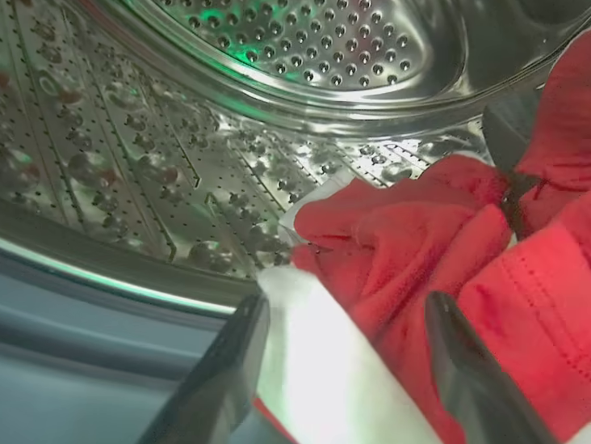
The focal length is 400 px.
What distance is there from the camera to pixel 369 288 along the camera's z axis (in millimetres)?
125

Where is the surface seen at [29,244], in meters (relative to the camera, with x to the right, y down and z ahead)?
(-0.104, 0.010, 0.166)

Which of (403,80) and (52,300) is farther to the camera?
(403,80)

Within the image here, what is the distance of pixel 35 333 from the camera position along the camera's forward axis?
0.14m

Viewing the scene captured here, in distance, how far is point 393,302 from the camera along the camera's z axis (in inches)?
4.68

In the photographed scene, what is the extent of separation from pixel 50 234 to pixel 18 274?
2.4cm

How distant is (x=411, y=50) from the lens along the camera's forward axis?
0.36 metres

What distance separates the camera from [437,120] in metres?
0.35

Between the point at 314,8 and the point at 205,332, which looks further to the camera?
the point at 314,8

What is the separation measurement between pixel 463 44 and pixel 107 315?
1.124 feet

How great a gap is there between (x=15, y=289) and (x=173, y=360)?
0.06m

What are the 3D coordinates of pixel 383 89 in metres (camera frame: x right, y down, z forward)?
(0.084, -0.124, 0.377)

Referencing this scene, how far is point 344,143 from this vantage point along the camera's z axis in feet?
1.22

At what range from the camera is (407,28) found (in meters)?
0.35

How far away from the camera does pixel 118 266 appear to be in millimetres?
174

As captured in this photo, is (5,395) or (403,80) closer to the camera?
(5,395)

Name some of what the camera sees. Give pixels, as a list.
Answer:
- red-and-white clothes [580,226]
